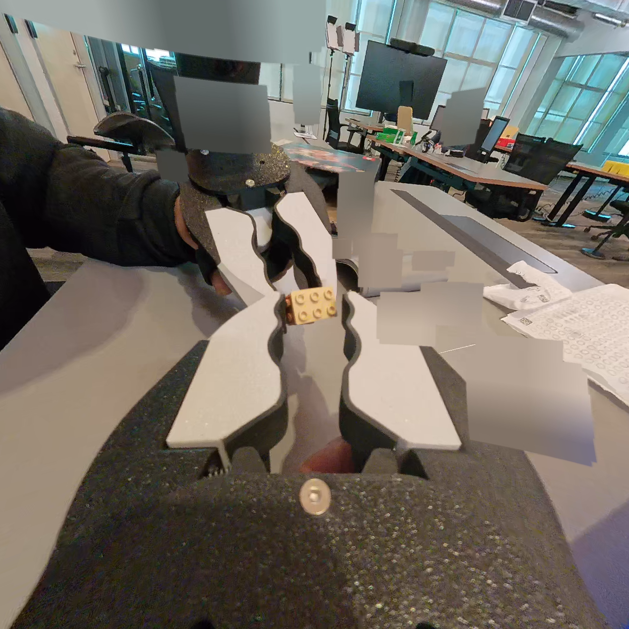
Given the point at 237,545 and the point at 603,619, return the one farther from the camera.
The point at 603,619
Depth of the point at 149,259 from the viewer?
Approx. 296 mm
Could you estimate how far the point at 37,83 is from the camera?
Approx. 2150 mm
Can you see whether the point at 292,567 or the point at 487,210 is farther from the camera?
The point at 487,210
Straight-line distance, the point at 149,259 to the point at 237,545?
Approx. 321 mm
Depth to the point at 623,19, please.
Approx. 4308 mm
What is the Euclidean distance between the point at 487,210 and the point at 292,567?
Approx. 2943 mm
